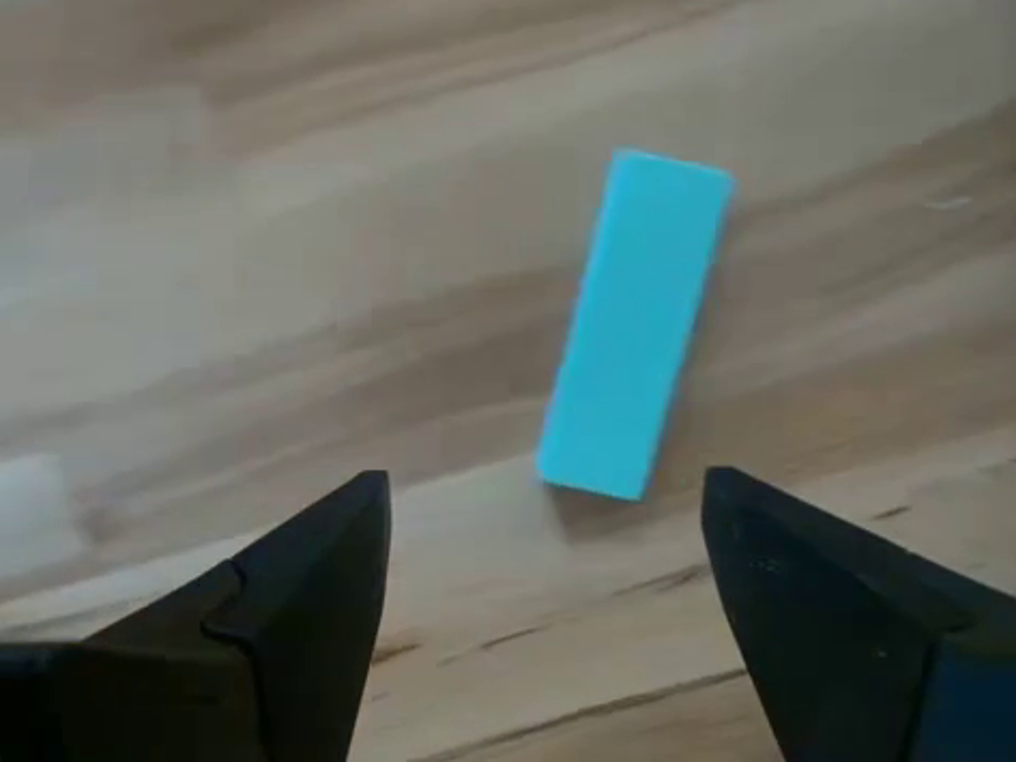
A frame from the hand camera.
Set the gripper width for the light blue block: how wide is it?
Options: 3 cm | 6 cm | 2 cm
3 cm
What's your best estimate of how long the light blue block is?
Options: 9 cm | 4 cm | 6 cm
9 cm
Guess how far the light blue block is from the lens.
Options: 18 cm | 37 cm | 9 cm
18 cm
